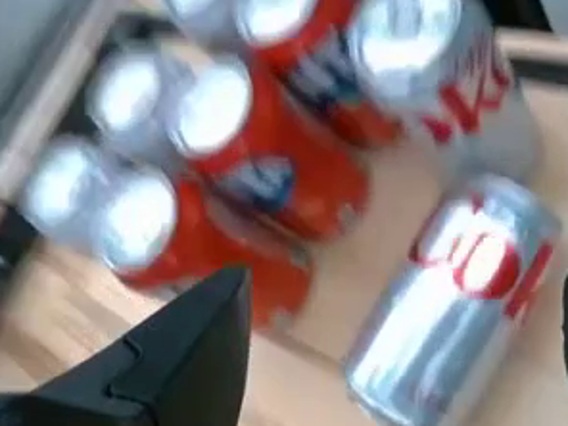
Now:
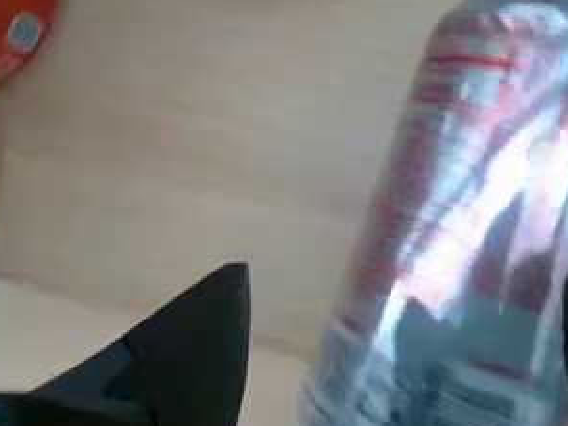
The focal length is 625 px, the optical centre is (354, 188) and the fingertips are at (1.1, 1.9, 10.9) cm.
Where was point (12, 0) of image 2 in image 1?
[344, 197]
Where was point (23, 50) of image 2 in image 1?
[343, 223]
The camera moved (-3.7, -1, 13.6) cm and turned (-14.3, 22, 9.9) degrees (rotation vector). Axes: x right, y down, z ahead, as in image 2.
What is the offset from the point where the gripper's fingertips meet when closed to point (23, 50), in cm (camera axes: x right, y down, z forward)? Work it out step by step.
In image 1: (343, 223)
Lens distortion: too large to triangulate
Depth ≈ 22.2 cm
Right of the camera = (x − centre x) × depth / focal length = (23 − 354) × 22.2 / 625 = -11.8 cm
Down from the camera = (y − centre y) × depth / focal length = (50 − 188) × 22.2 / 625 = -4.9 cm
From the fingertips = (right, down, depth) − fingertips = (-11.8, -4.9, 22.2) − (1.1, 1.9, 10.9) = (-12.9, -6.8, 11.3) cm
Between the fingers? no
